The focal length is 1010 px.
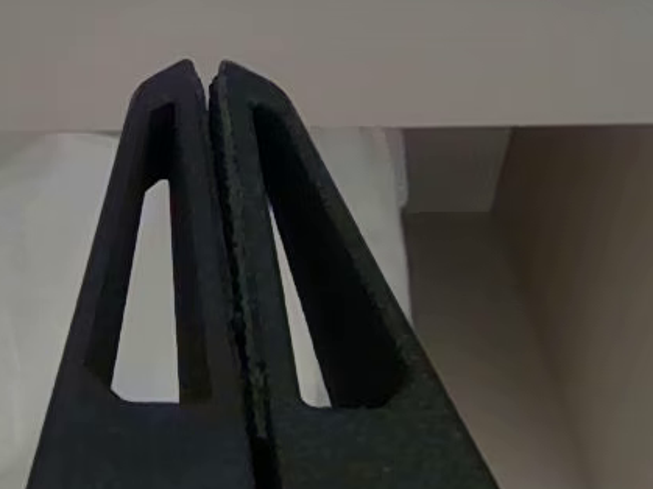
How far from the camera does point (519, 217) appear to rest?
921mm

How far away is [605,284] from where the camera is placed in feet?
2.509

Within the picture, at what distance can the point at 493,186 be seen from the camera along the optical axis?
3.186 ft

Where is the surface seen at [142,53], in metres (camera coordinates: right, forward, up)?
(-0.076, 0.398, 0.078)

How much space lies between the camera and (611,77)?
44.8cm

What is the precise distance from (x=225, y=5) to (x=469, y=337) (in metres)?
0.553

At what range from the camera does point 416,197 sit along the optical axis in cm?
97.6

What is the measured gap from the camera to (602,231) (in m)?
0.765

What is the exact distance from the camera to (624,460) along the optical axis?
75.8 cm

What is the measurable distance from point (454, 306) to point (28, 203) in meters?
0.441

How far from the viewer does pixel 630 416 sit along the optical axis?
0.743 metres

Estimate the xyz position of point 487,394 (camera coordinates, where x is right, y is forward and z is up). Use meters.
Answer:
(0.120, 0.853, -0.118)

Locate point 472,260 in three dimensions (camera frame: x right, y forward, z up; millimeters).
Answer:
(124, 946, -13)

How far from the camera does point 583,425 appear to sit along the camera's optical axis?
0.814m
